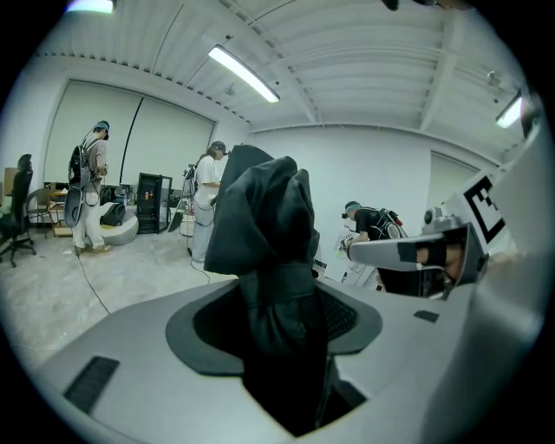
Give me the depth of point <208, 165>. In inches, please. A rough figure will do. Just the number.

52

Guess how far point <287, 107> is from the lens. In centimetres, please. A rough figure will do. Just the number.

203

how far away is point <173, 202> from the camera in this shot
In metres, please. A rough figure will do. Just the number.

2.33

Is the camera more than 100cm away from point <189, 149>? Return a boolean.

true

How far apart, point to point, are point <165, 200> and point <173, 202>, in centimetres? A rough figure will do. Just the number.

44

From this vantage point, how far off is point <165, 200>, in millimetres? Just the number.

1921

